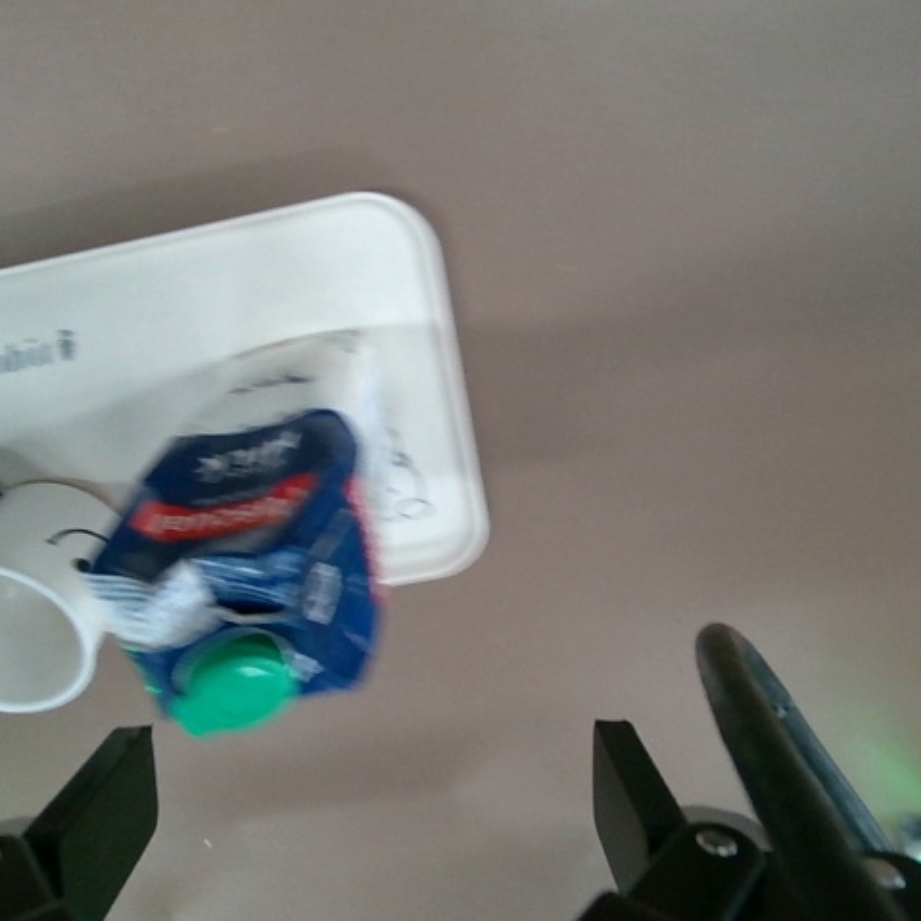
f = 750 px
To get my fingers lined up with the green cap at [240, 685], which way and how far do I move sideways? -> left by 3.8 centimetres
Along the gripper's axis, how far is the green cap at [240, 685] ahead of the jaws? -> 3.6 centimetres
